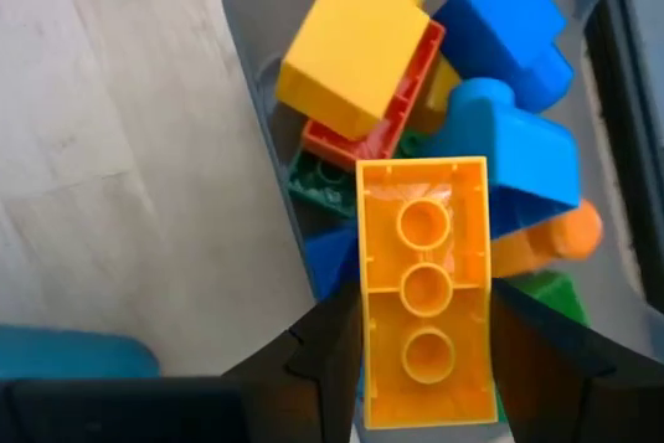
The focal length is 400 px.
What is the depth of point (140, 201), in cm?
16.6
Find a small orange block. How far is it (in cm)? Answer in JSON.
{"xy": [343, 150], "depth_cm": 14.8}
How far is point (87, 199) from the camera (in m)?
0.160
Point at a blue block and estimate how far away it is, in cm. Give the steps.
Location: (502, 31)
Edges: (446, 56), (562, 56)
Apparent size = 562 - 446 = 116 px
Physical size: about 4.5 cm
Distance from the camera = focal length * physical size / apparent size = 400 * 4.5 / 116 = 15.5 cm
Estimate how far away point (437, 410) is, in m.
0.096
